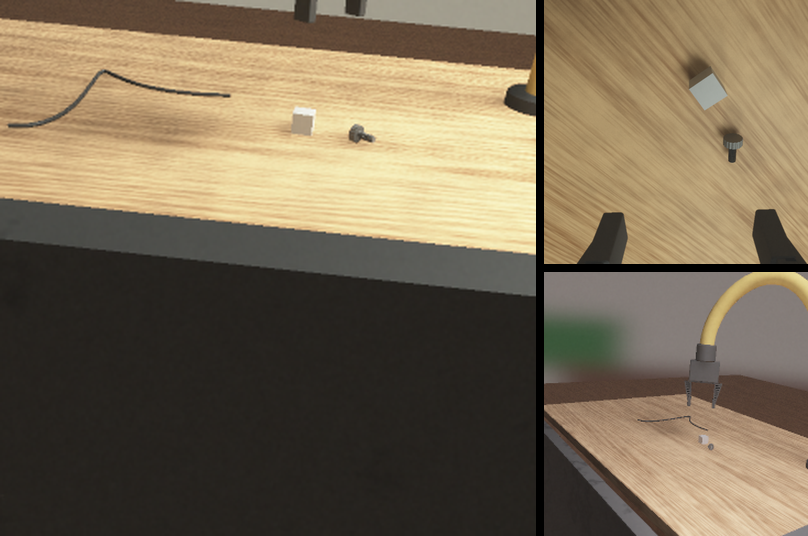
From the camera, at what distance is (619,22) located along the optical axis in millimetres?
203

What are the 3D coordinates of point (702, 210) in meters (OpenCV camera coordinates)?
(0.033, 0.096, 0.300)

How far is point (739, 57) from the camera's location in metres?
0.211

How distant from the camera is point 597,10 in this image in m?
0.200

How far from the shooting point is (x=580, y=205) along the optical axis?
303mm

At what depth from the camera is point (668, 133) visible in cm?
25.0

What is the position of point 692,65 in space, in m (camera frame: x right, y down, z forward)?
(0.014, -0.058, 0.217)

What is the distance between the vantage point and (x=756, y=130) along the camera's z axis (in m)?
0.244

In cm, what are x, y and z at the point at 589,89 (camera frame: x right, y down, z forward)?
(-7.9, -3.9, 23.2)

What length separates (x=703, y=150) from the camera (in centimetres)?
25.9

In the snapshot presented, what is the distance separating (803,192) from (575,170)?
0.259m

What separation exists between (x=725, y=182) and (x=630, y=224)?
13.2cm

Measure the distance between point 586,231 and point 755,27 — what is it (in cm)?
30.3

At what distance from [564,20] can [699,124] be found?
0.470 feet

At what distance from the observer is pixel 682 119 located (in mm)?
242

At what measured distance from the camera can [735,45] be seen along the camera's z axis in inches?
8.14
